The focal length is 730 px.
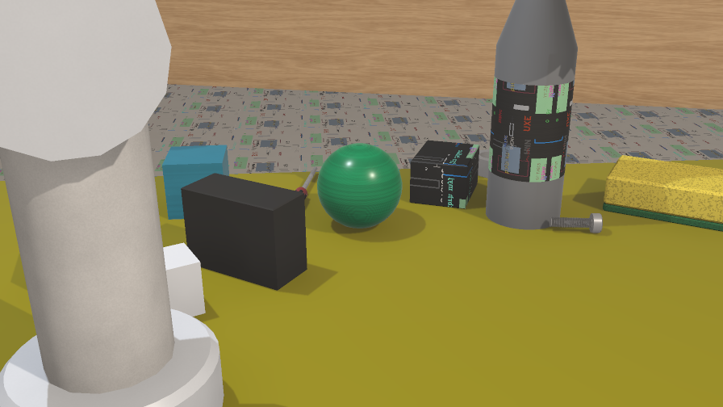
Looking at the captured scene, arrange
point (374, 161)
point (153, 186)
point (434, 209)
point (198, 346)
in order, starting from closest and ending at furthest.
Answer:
point (153, 186)
point (198, 346)
point (374, 161)
point (434, 209)

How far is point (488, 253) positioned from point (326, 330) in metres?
0.154

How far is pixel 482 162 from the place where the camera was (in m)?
0.681

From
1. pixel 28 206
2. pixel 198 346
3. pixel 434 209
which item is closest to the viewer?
pixel 28 206

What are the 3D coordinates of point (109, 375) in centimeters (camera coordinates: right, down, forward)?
(-11.3, 7.7, 32.8)

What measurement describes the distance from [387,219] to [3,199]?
33.8cm

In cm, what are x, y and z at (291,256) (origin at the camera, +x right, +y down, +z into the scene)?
(-4.7, 3.6, 49.3)

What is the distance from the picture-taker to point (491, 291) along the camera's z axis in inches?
19.11

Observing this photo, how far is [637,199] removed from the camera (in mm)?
592

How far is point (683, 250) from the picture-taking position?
1.769 ft

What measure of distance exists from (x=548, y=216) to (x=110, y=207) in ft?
1.214

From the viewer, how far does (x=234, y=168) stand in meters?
2.813

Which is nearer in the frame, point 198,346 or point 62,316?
point 62,316

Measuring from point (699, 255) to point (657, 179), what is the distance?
3.19 inches

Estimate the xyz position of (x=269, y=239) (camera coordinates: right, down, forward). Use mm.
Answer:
(-59, 23, 474)

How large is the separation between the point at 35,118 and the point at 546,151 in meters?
0.385

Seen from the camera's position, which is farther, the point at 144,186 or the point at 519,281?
the point at 519,281

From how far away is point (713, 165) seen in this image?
710 millimetres

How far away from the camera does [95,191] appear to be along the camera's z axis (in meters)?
0.297

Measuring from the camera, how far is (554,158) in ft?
1.827

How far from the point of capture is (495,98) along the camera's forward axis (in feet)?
1.834

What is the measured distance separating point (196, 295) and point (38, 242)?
6.27 inches
